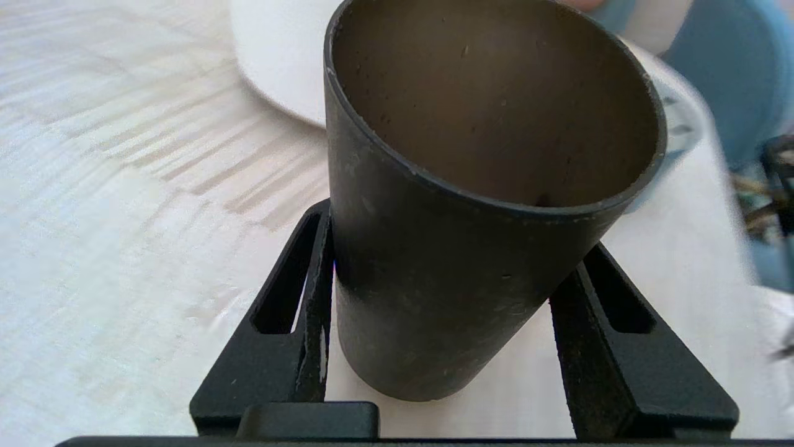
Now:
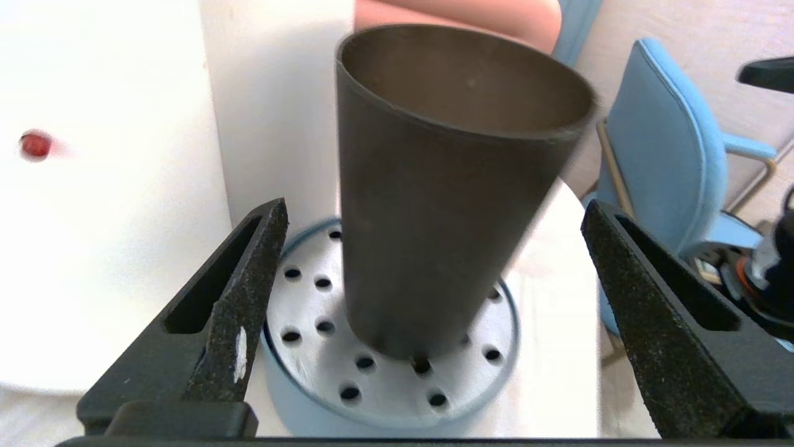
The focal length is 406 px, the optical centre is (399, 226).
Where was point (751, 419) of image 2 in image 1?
on the gripper
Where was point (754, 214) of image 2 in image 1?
out of view
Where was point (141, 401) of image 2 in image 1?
on the gripper
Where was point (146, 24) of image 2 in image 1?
out of view
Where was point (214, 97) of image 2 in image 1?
out of view
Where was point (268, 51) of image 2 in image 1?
out of view
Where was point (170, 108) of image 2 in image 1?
out of view
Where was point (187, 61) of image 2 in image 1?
out of view
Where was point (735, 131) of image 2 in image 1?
out of view
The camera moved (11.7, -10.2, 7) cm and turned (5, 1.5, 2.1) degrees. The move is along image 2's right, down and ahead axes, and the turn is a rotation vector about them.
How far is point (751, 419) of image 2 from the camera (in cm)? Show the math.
Match in image 1: it moves with the camera, so can't triangulate
Estimated depth ≈ 6.5 cm
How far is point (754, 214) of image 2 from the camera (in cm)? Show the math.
Match in image 1: out of view, so can't triangulate
Estimated depth ≈ 115.9 cm
